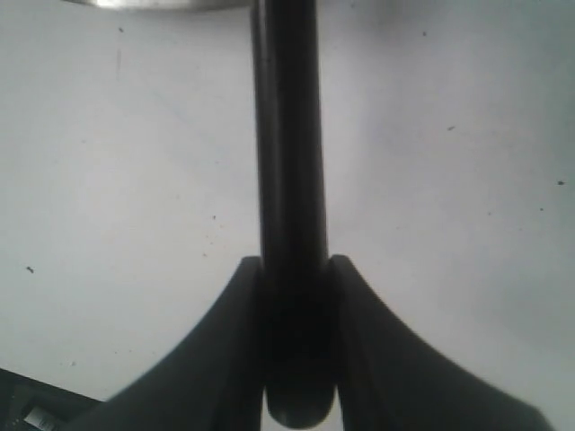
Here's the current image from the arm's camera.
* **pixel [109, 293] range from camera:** 6.9 inches
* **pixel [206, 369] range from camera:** 2.8 inches
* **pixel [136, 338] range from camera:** 7.3 inches
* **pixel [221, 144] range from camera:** 5.6 inches
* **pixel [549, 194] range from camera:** 5.2 inches
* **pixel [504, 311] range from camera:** 6.0 inches
